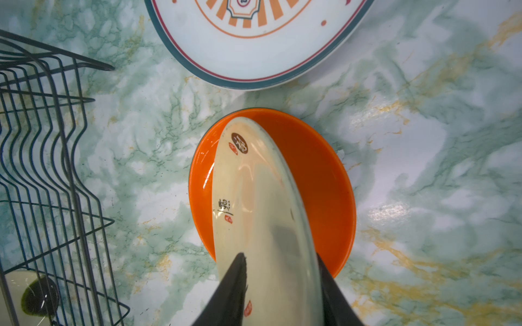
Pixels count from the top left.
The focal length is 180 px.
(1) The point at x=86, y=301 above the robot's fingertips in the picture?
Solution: No
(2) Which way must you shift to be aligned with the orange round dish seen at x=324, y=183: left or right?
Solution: Right
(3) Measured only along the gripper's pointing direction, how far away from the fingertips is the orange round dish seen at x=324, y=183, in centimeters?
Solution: 4.8 centimeters
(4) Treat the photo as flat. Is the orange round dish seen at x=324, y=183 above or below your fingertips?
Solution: Above
